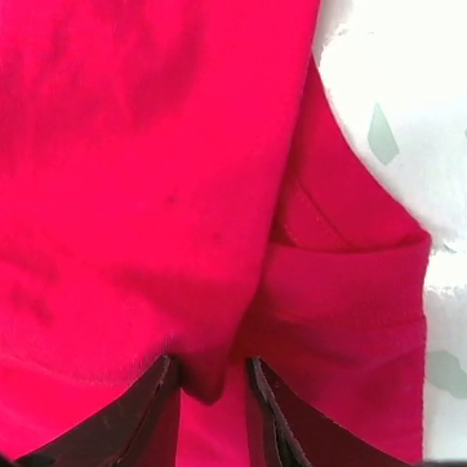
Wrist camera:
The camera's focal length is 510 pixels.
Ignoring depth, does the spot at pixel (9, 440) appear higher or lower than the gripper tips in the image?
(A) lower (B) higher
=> (A)
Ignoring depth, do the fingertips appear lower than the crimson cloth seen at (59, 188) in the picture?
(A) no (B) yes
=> (B)
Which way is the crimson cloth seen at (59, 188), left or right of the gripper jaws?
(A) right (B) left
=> (B)
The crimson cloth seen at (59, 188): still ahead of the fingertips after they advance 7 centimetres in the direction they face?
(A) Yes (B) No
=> (B)
